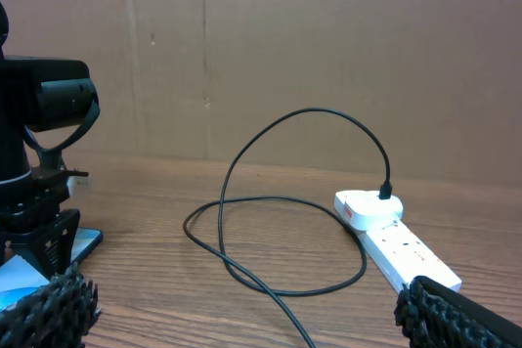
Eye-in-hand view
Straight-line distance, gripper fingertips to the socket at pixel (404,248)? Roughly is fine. 33 cm
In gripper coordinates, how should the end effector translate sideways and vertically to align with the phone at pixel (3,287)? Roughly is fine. 25 cm left, 16 cm down
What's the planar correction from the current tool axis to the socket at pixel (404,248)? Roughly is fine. 17 cm right, 16 cm down
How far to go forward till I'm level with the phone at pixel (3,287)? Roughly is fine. 16 cm
